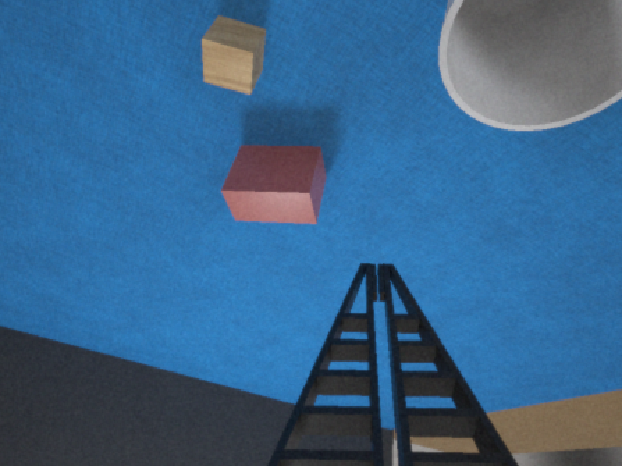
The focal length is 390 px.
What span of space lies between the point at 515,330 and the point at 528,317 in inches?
1.65

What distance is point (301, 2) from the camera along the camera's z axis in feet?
0.728

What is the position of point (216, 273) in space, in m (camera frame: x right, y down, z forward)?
(-0.120, 0.050, 0.528)

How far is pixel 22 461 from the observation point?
0.798 meters

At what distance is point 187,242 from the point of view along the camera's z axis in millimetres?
476

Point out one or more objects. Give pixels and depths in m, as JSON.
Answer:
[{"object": "cup", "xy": [558, 10], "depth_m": 0.178}, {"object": "block", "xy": [233, 54], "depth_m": 0.227}]

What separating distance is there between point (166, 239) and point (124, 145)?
150mm

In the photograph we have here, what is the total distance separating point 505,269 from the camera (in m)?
0.409

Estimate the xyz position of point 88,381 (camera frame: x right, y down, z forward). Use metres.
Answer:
(-0.456, 0.304, 0.890)

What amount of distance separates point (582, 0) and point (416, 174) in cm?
17.1

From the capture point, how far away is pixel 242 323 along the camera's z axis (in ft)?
2.154

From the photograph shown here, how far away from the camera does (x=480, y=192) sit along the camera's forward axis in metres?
0.322

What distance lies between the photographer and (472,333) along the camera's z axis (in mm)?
552

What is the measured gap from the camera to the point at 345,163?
12.74 inches
